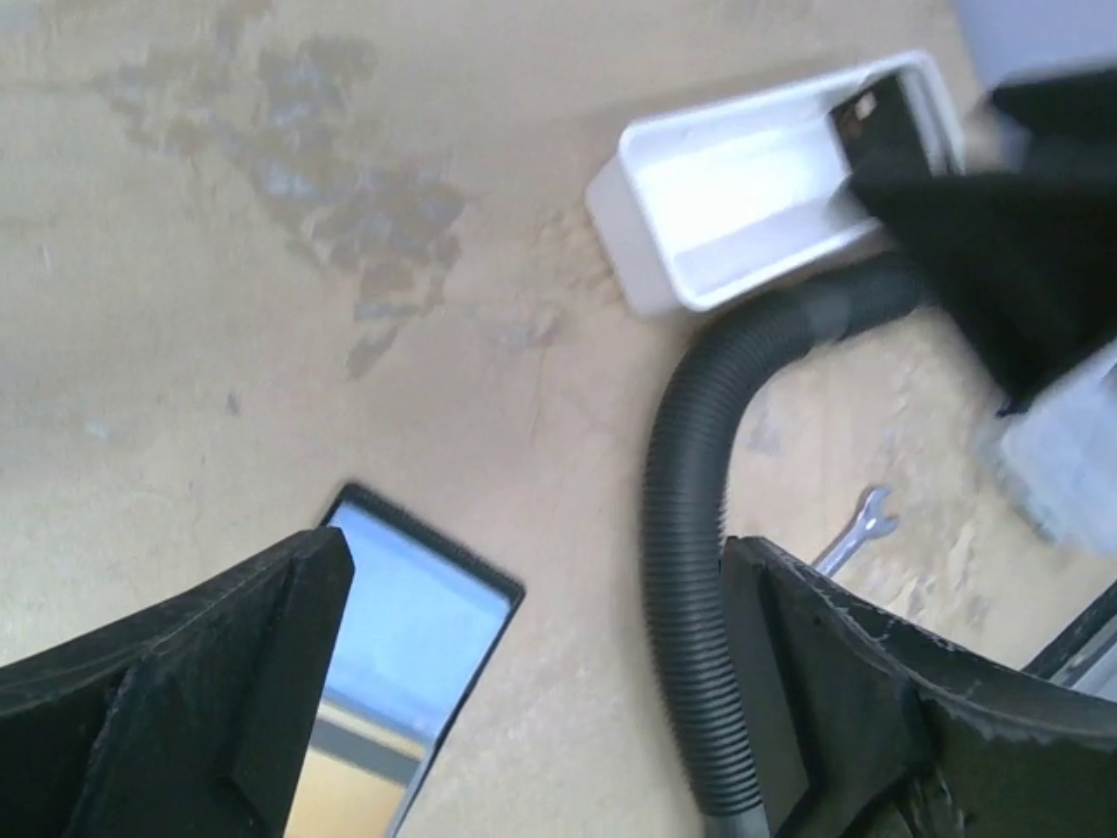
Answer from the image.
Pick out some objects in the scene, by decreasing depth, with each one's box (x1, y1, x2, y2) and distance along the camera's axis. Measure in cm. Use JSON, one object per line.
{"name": "metal wrench", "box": [813, 485, 899, 578], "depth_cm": 50.3}
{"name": "white plastic bin", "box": [586, 51, 963, 316], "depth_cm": 46.3}
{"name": "black corrugated hose", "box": [641, 253, 925, 838], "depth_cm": 40.6}
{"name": "black rectangular object", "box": [311, 482, 525, 829], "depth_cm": 35.3}

